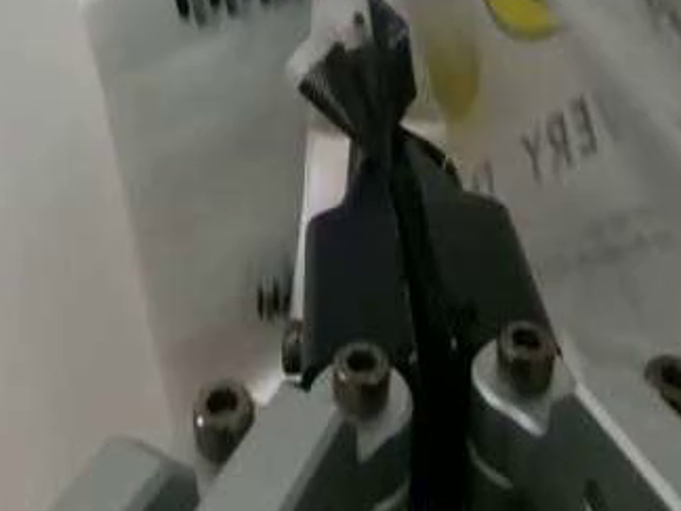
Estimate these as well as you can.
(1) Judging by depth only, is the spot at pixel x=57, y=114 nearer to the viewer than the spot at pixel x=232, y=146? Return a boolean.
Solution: false
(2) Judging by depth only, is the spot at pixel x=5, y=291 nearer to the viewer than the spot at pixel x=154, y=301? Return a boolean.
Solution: false
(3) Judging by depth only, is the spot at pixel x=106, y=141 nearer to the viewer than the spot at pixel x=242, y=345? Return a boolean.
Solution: false
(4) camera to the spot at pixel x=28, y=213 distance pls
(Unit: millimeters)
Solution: 504
